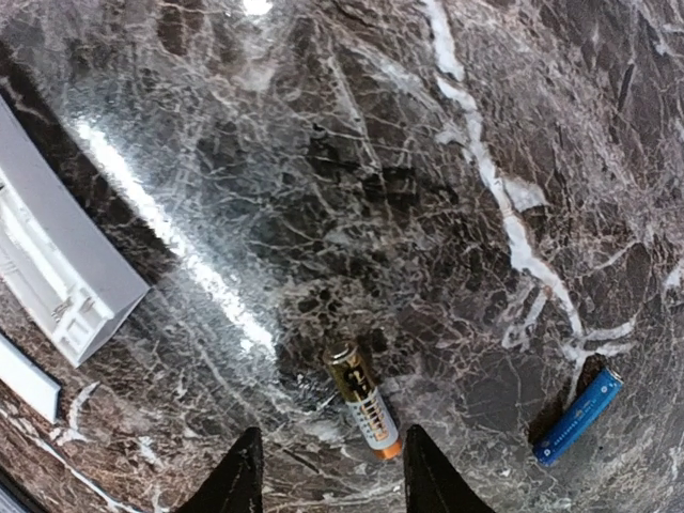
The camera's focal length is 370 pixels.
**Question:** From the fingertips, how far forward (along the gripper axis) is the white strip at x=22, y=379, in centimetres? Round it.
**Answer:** 2 centimetres

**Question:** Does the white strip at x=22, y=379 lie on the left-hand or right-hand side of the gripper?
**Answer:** left

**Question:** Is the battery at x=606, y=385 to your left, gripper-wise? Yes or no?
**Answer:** no

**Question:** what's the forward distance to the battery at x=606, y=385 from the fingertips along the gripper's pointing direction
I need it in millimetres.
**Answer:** 5 millimetres

